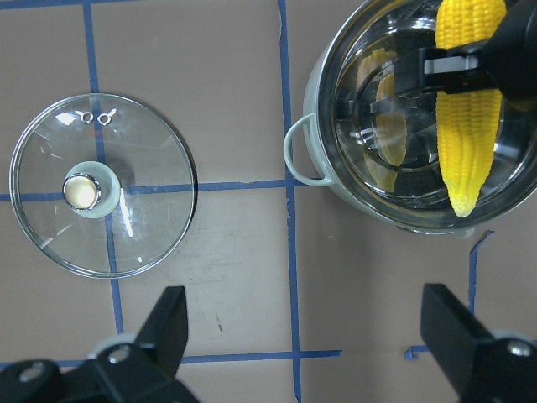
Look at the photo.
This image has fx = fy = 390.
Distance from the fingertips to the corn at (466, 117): 22.3 centimeters.
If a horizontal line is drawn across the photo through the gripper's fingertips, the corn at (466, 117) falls above it.
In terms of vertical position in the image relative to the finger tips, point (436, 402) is further down.
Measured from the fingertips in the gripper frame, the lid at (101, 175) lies 22.1 centimeters to the left, 0.4 centimeters up and 30.1 centimeters forward.
